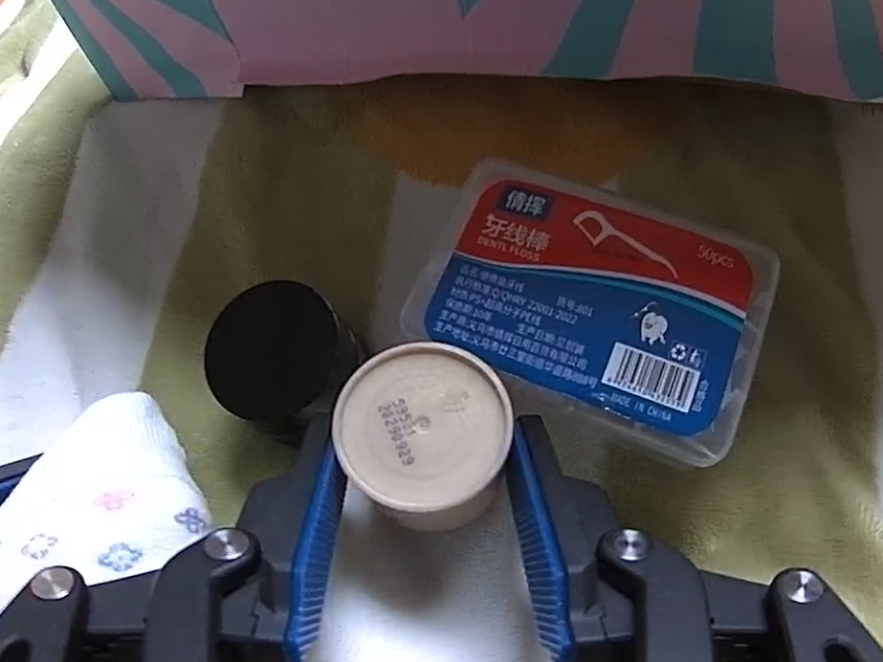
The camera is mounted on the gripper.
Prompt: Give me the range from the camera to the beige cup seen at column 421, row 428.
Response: 10.2 cm

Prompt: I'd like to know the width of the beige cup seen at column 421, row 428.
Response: 3.2 cm

